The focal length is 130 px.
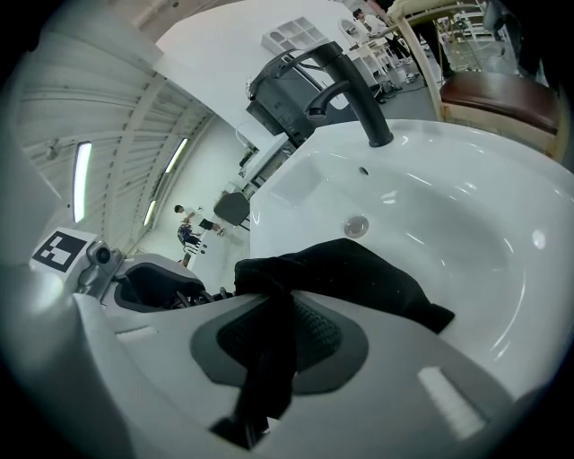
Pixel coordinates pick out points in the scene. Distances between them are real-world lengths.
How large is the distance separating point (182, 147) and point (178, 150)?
150 mm

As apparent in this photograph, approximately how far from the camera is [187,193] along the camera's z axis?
13.111 ft

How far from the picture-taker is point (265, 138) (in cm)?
162.0

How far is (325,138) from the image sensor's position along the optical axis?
370mm

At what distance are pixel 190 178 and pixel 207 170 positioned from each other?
65.9 cm

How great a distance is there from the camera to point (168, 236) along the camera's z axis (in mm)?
4110

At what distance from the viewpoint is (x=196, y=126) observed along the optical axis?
3358mm

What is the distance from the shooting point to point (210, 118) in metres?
3.27

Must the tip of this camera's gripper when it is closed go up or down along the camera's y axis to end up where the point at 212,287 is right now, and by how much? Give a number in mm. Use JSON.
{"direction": "down", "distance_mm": 1159}

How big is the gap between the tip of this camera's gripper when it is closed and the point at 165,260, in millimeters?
146

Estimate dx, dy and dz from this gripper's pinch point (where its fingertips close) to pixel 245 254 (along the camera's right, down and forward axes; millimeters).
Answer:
(-648, 457, 2161)

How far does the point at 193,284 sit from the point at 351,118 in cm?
183.2

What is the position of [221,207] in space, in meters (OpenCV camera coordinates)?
(-0.771, -0.216, 1.620)

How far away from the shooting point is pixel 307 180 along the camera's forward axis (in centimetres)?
45.7

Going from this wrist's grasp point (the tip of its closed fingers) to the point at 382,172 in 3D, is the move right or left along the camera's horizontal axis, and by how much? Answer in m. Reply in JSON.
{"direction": "right", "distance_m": 0.164}

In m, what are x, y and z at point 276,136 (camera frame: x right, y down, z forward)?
(-0.060, -0.813, 1.126)

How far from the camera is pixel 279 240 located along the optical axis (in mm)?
308

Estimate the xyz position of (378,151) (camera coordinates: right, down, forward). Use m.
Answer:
(0.162, -0.124, 0.188)

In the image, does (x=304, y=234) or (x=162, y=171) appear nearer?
(x=304, y=234)

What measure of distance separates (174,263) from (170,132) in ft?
14.71

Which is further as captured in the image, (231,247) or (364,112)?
(231,247)

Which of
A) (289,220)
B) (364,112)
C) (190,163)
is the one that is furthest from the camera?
(190,163)

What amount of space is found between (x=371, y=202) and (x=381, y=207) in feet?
0.10

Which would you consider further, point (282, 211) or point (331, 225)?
point (282, 211)

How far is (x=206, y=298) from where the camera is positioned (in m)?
0.12

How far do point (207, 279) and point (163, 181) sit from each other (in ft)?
12.43

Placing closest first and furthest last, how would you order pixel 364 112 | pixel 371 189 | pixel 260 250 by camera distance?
pixel 364 112
pixel 371 189
pixel 260 250
